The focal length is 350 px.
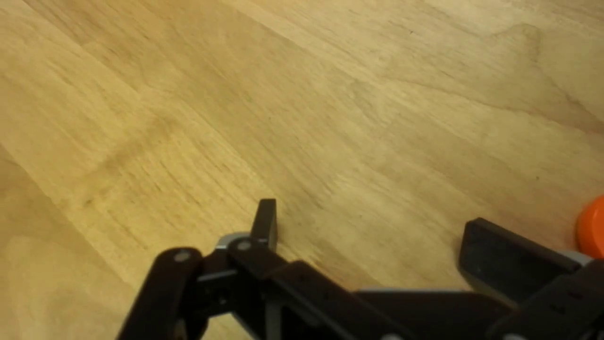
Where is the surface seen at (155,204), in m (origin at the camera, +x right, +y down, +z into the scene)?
(-0.077, 0.017, 0.179)

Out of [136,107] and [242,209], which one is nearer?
[242,209]

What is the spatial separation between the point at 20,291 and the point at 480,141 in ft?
0.782

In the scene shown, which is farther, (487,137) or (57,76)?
(57,76)

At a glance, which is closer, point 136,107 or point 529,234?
point 529,234

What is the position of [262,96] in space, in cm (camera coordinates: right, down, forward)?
(-2.2, -4.1, 18.8)

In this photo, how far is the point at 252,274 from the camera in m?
0.101

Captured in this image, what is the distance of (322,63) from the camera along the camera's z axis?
0.614 feet

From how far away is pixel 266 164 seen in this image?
0.573 ft

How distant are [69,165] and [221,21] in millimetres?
122

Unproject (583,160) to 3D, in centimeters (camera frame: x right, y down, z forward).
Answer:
(11.9, -0.5, 14.7)

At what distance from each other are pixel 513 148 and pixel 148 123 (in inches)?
7.36

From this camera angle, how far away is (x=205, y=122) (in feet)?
0.621

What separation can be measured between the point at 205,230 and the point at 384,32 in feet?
0.456

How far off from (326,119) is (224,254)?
3.56 inches

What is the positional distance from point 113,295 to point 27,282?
0.168 ft

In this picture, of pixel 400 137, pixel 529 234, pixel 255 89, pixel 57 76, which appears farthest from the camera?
pixel 57 76

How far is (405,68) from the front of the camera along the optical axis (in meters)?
0.177

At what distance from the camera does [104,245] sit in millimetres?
177

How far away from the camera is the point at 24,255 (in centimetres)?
18.4

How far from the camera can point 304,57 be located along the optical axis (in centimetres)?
19.1

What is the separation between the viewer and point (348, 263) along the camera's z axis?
0.152 meters

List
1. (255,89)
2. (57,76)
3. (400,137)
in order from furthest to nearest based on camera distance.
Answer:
(57,76) > (255,89) > (400,137)
